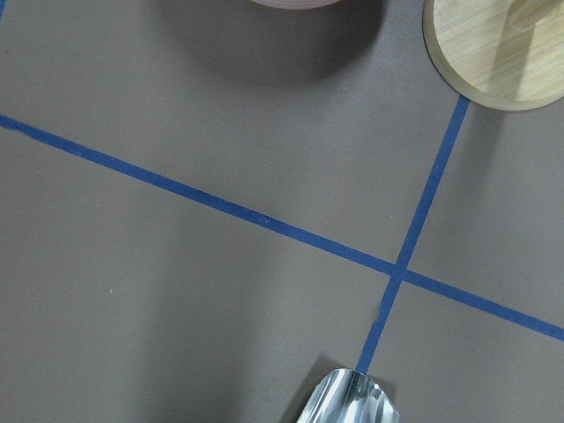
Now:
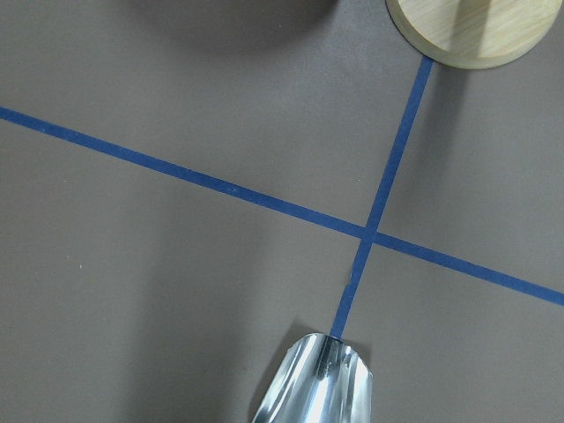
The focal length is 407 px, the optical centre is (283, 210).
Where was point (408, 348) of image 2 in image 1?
[433, 387]
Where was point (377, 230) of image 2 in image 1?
[407, 268]
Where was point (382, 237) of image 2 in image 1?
[411, 275]
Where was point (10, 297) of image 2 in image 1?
[39, 318]
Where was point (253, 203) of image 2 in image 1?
[284, 235]
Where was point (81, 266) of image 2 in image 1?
[111, 290]
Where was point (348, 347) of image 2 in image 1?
[375, 384]
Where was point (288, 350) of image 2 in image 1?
[317, 384]
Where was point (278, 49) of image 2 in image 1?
[316, 83]
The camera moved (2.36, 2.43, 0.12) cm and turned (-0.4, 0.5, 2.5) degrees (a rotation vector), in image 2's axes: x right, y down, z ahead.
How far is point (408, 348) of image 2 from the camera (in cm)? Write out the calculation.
Match in image 1: (433, 387)
Lens distortion: small
With the camera's turn undone = (433, 387) rotated by (0.4, -0.5, -2.5) degrees = (436, 376)
Disparity in x = 436 - 408 = 28 px
Pixels from centre = 436 - 283 = 153 px
Depth = (focal length × move right - pixels from centre × move ahead) / disparity = (407 × 2.36 - 153 × 0.12) / 28 = (960.52 - 18.36) / 28 = 942.16 / 28 = 33.6 cm
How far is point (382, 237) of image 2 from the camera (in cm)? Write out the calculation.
Match in image 1: (411, 275)
Lens distortion: small
With the camera's turn undone = (411, 275) rotated by (0.4, -0.5, -2.5) degrees = (410, 266)
Disparity in y = 266 - 237 = 29 px
Pixels from centre = 266 - 210 = 56 px
Depth = (focal length × move down - pixels from centre × move ahead) / disparity = (407 × 2.43 - 56 × 0.12) / 29 = (989.01 - 6.72) / 29 = 982.29 / 29 = 33.9 cm
